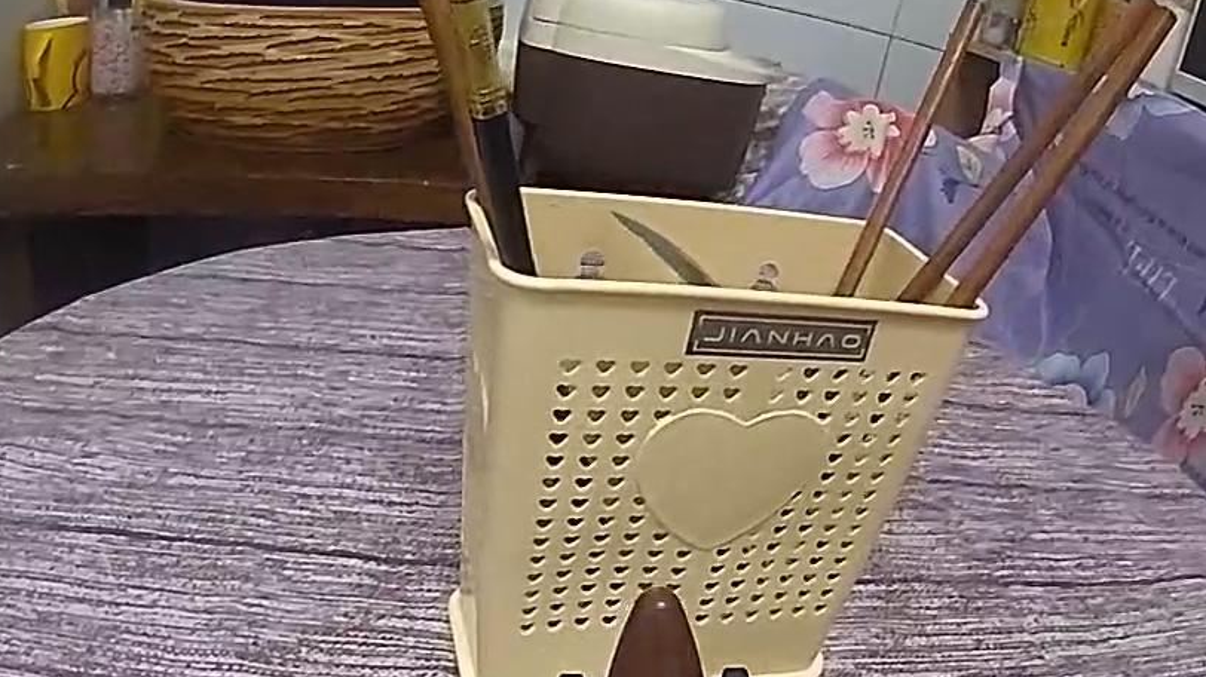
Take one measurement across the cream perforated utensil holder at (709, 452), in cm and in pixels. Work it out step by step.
True span ≈ 15.2 cm
Edges: (707, 665), (729, 207)
Span in pixels = √((729 − 707)² + (665 − 207)²) = 459 px
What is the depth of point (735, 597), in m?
0.293
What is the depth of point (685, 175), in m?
0.808
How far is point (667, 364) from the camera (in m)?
0.231
